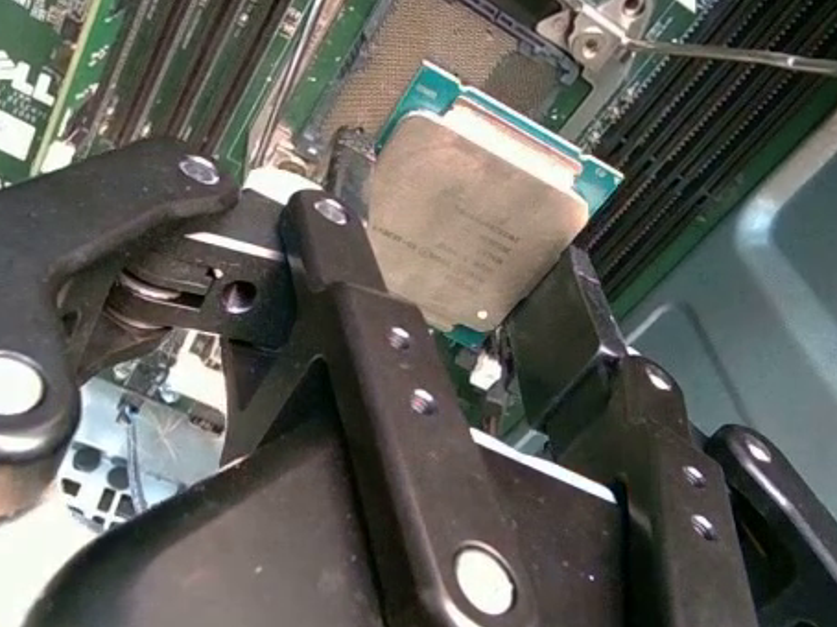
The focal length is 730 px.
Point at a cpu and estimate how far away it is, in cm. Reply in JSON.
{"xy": [489, 224], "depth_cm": 14.5}
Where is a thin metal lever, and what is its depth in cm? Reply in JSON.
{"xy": [766, 56], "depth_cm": 13.6}
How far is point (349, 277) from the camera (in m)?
0.096
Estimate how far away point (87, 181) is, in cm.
8.9
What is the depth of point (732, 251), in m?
0.206
